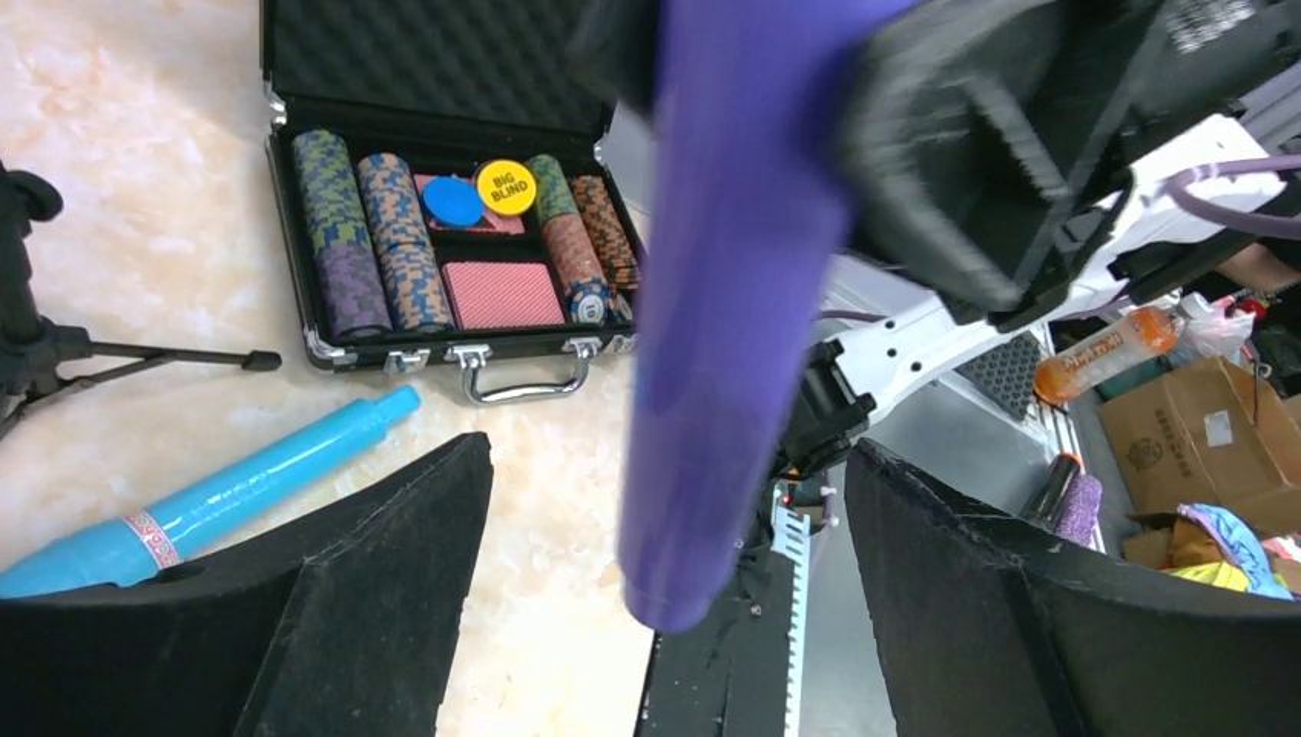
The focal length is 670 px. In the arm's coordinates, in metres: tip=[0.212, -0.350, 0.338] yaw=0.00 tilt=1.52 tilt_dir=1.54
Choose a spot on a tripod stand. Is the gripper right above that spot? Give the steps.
Tripod stand: at (42, 344)
Spot straight below the gripper: (661, 454)
Gap right in the image ≈ -0.212 m
Gap up in the image ≈ 0.125 m
Image right, in the arm's axes = (cos(yaw), sin(yaw)) = (cos(0.00), sin(0.00)) = (1.000, 0.000)
Image up, in the arm's axes = (-sin(yaw), cos(yaw)) = (0.000, 1.000)
Move = gap right × image right + gap up × image up = -0.212 × (1.000, 0.000) + 0.125 × (0.000, 1.000) = (-0.212, 0.125) m
Target = tip + move = (0.212, -0.350) + (-0.212, 0.125) = (0.000, -0.225) m
Length of the move = √((-0.212)² + 0.125²) = 0.246 m
Lined up (within 0.02 m)? 0.246 ≥ 0.02, so no
